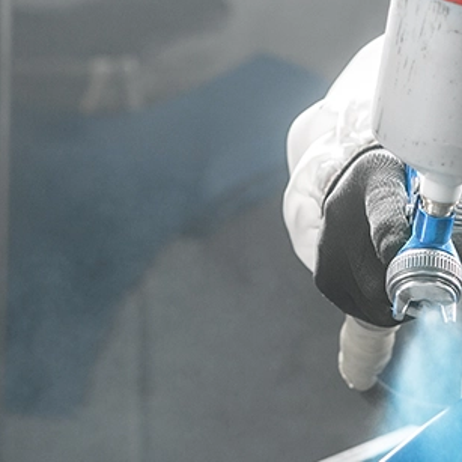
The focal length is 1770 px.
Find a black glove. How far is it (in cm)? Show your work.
Position in the image: (369, 235)
Opposite edges: (351, 315), (389, 151)
Size in the image = √((389 − 351)² + (315 − 151)²) = 168 px
Actual size ≈ 9.6 cm
Distance from the camera = focal length × actual size / size in the image = 1770 × 9.6 / 168 = 101.1 cm
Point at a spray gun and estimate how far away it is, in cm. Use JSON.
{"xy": [461, 79], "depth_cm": 84.2}
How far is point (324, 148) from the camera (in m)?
1.08
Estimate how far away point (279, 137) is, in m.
1.12
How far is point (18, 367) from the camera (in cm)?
111.4
